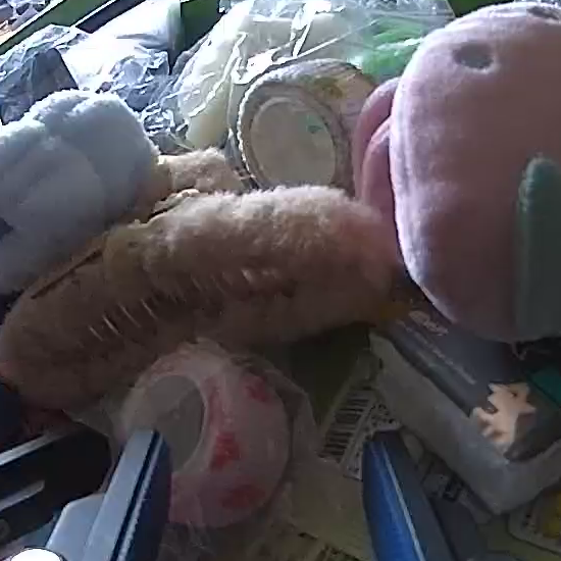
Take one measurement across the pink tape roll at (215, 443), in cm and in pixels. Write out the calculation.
Actual size ~ 4.4 cm
Edge pixels: (163, 358), (257, 510)
Size in pixels = sqrt((257 - 163)**2 + (510 - 358)**2) = 179 px
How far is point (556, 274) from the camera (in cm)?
8.7
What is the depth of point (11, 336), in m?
0.168
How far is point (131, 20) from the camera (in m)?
0.315
